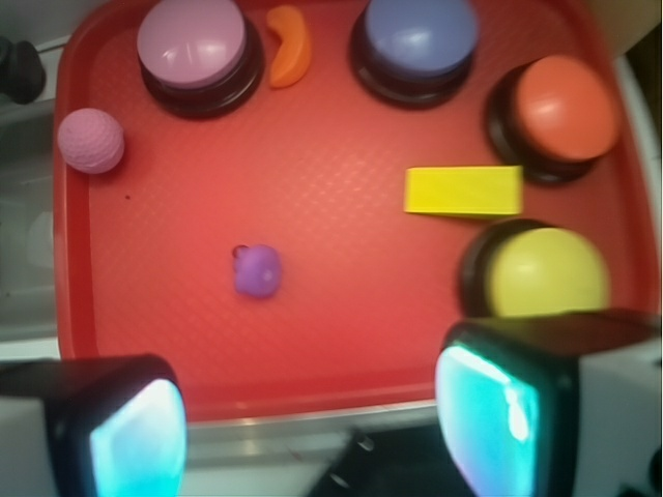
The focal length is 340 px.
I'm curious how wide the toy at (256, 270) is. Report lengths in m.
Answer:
roughly 0.028m
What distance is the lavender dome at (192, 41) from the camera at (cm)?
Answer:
roughly 20.5cm
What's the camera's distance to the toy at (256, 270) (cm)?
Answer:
roughly 20.1cm
